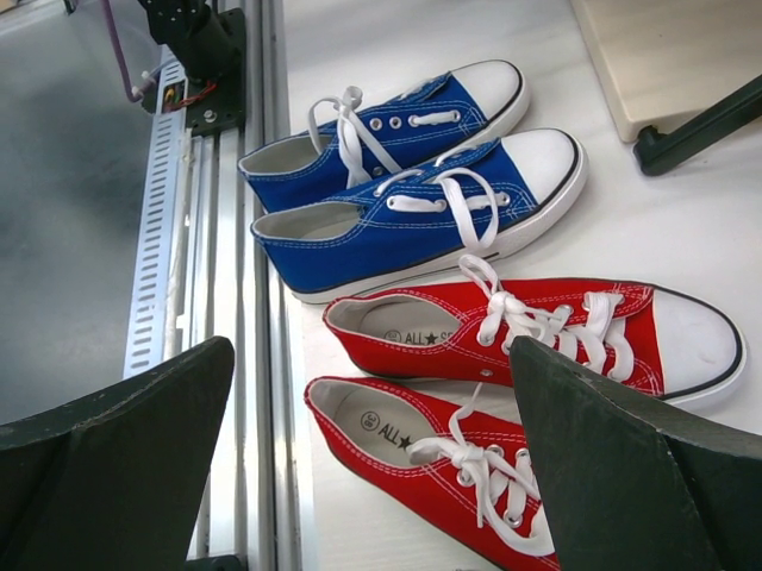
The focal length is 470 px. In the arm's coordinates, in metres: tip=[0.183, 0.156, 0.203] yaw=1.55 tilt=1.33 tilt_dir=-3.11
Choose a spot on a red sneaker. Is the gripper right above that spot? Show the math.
Red sneaker: at (456, 464)
Where the gripper would land: (426, 425)
Gap right in the picture ≈ 0.017 m
Gap up in the picture ≈ -0.023 m
Picture right, in the arm's axes = (cos(yaw), sin(yaw)) = (cos(1.55), sin(1.55)) = (0.021, 1.000)
Picture up, in the arm's axes = (-sin(yaw), cos(yaw)) = (-1.000, 0.021)
Move = gap right × picture right + gap up × picture up = 0.017 × (0.021, 1.000) + (-0.023) × (-1.000, 0.021) = (0.023, 0.017) m
Goal = tip + move = (0.183, 0.156) + (0.023, 0.017) = (0.206, 0.173) m
Distance to move = √(0.023² + 0.017²) = 0.029 m
Lined up (within 0.02 m)? 0.029 ≥ 0.02, so no
